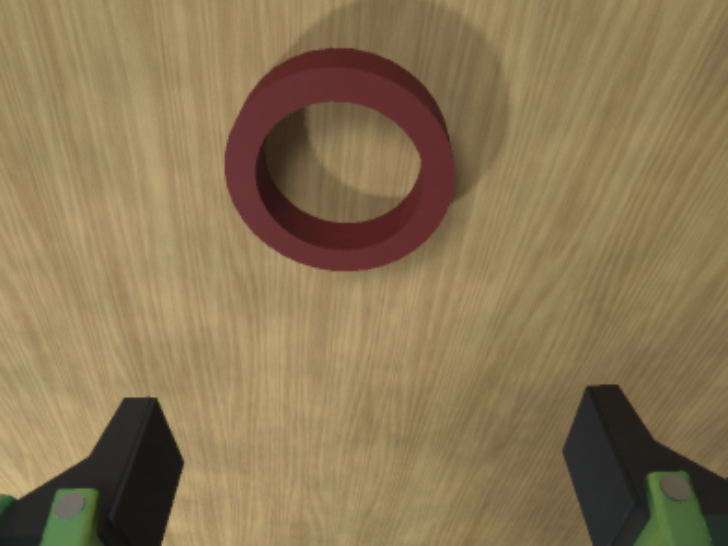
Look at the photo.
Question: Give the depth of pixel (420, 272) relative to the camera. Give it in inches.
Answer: 12.1 inches.

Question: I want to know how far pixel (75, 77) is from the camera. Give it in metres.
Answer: 0.244 metres.

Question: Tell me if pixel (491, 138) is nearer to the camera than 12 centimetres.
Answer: No.

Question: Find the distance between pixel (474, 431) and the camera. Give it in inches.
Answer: 16.0 inches.

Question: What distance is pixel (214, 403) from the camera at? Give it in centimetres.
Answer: 39.3 centimetres.

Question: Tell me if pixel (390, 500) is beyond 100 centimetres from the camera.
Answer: No.

